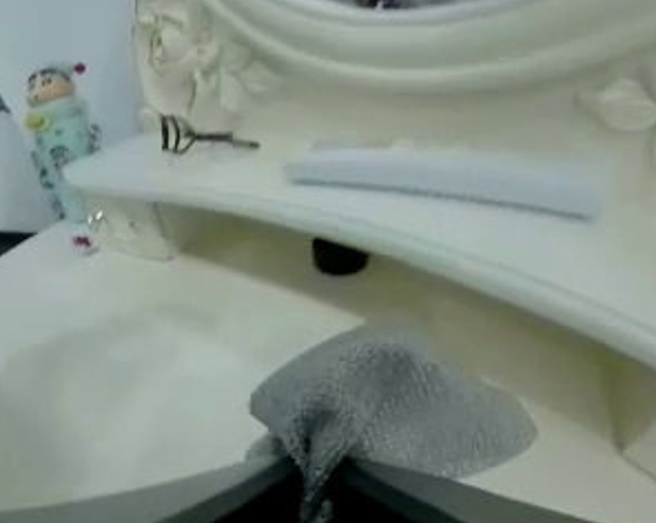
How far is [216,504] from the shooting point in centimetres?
6.4

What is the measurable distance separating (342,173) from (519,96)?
0.386 feet

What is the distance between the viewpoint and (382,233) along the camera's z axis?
15.4cm

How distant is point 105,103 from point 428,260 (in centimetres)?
49.6

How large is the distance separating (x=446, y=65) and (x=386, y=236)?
129 millimetres

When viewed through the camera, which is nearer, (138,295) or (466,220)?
(466,220)

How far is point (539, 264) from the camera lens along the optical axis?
12.6cm

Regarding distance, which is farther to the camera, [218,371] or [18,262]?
[18,262]

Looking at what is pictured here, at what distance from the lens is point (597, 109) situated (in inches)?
6.14

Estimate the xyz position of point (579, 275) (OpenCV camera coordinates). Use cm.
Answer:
(10.3, 0.4, 11.9)

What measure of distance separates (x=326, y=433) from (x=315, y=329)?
0.141 metres

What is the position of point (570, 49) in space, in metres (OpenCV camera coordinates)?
(0.135, -0.122, 0.151)

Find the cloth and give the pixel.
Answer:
(388, 400)

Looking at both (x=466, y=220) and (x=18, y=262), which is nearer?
(x=466, y=220)

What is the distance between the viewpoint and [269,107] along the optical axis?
0.288 m

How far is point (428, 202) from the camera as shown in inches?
6.80

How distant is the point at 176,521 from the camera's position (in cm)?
5.5

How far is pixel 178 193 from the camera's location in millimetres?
230
